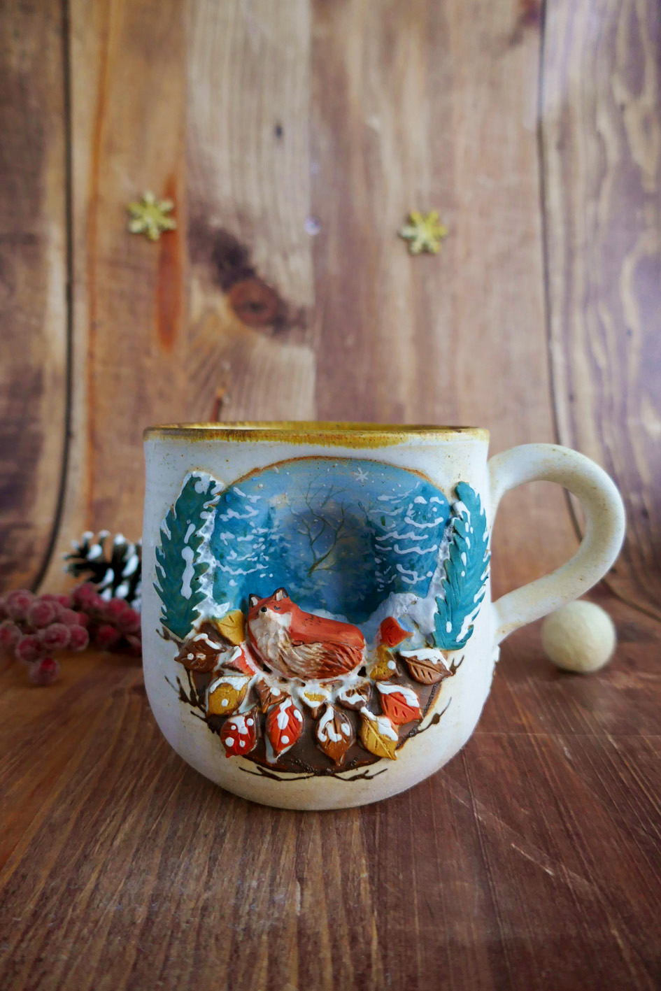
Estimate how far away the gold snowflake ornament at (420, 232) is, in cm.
44.6
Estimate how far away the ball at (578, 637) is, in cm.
24.5
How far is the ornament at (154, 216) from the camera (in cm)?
41.8
